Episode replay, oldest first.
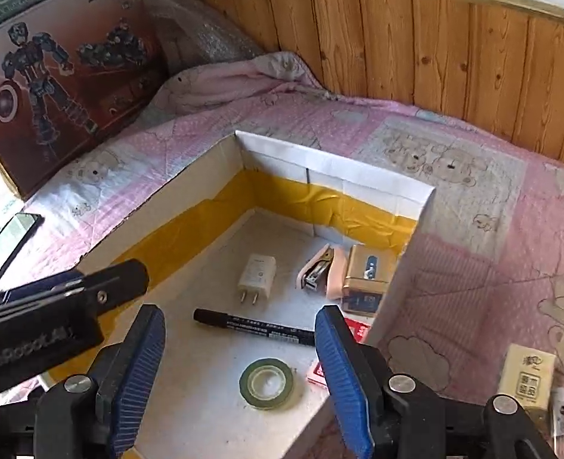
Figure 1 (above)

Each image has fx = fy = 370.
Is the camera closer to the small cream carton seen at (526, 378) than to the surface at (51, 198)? Yes
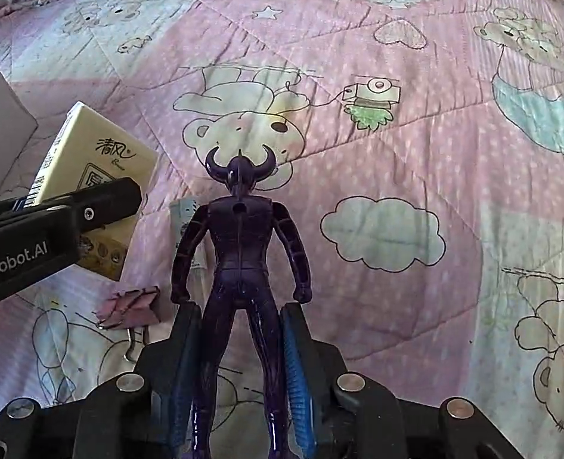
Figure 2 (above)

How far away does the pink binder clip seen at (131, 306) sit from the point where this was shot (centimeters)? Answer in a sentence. Looking through the camera, the pink binder clip seen at (131, 306) is about 18.3 centimetres away.
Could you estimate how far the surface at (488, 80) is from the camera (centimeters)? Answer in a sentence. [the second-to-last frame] The surface at (488, 80) sits 46.8 centimetres from the camera.
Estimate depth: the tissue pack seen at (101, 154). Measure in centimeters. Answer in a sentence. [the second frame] The distance between the lens and the tissue pack seen at (101, 154) is 15.8 centimetres.
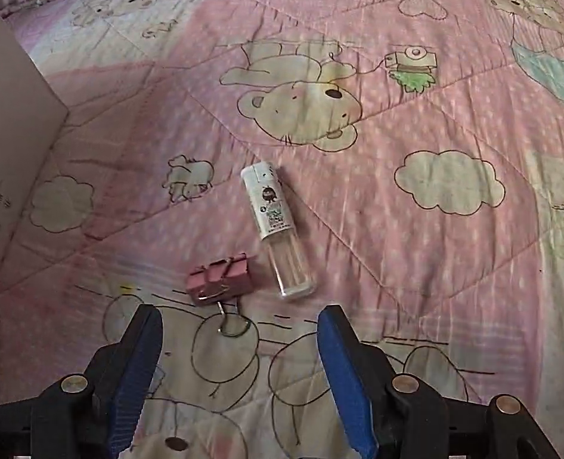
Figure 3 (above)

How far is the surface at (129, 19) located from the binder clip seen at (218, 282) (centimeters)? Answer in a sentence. A straight line from the surface at (129, 19) to the binder clip seen at (218, 282) would be 33.7 centimetres long.
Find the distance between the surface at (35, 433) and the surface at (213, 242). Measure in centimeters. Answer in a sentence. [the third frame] The distance from the surface at (35, 433) to the surface at (213, 242) is 15.2 centimetres.
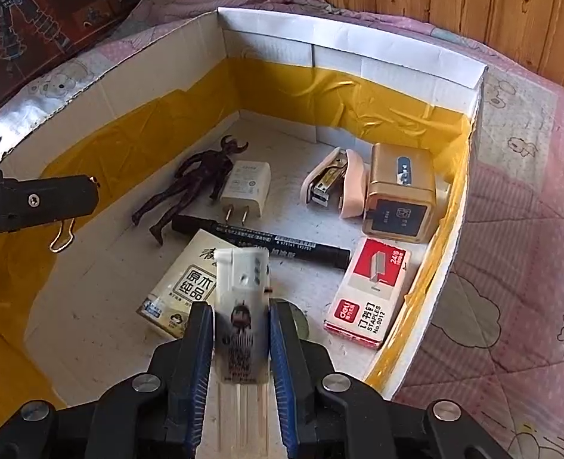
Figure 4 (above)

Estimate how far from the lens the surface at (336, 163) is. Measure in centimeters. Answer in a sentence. In camera coordinates, the surface at (336, 163) has a depth of 28.4 centimetres.
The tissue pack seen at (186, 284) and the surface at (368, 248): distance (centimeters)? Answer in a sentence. The Euclidean distance from the tissue pack seen at (186, 284) to the surface at (368, 248) measures 12.1 centimetres.
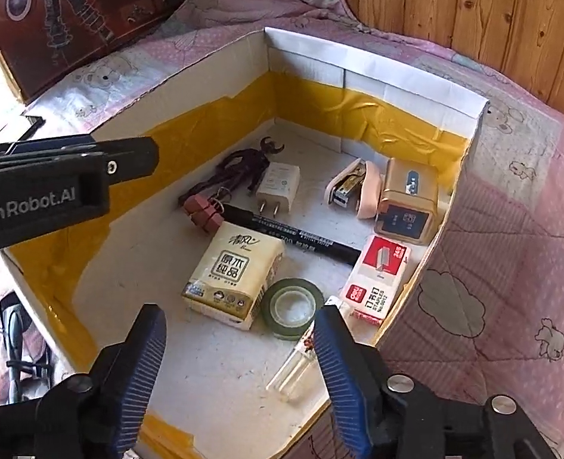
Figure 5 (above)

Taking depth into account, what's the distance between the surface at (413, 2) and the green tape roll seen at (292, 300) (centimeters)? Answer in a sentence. The green tape roll seen at (292, 300) lies at a distance from the surface at (413, 2) of about 51.9 centimetres.
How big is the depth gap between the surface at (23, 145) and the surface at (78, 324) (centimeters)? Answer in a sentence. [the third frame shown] From the viewpoint, the surface at (23, 145) is farther than the surface at (78, 324) by approximately 4.2 centimetres.
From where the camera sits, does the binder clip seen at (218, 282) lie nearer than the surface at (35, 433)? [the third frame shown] No
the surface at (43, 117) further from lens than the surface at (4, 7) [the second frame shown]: No
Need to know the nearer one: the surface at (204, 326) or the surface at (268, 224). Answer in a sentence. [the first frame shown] Between the surface at (268, 224) and the surface at (204, 326), the nearer to the camera turns out to be the surface at (204, 326).
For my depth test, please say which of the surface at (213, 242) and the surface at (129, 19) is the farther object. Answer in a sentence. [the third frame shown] Of the surface at (213, 242) and the surface at (129, 19), the more remote from the camera is the surface at (129, 19).
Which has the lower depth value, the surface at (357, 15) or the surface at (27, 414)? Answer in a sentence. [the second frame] Weighing the surface at (357, 15) against the surface at (27, 414) for camera distance, the nearer is the surface at (27, 414).
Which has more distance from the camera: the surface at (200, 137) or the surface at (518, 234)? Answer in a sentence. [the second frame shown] Of the surface at (518, 234) and the surface at (200, 137), the more remote from the camera is the surface at (200, 137).
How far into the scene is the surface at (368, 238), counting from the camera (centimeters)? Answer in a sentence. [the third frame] The distance between the lens and the surface at (368, 238) is 18.9 centimetres.
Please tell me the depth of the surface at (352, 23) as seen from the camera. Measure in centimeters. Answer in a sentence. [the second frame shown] The photo places the surface at (352, 23) at a depth of 29.1 centimetres.
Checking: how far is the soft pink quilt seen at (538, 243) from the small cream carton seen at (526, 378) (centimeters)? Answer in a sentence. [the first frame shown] The actual distance between the soft pink quilt seen at (538, 243) and the small cream carton seen at (526, 378) is close to 19.0 centimetres.
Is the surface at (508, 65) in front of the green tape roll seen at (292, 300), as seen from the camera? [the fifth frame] No
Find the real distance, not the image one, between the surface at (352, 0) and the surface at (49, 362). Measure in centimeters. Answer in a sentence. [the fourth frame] The real-world distance between the surface at (352, 0) and the surface at (49, 362) is approximately 62.7 centimetres.
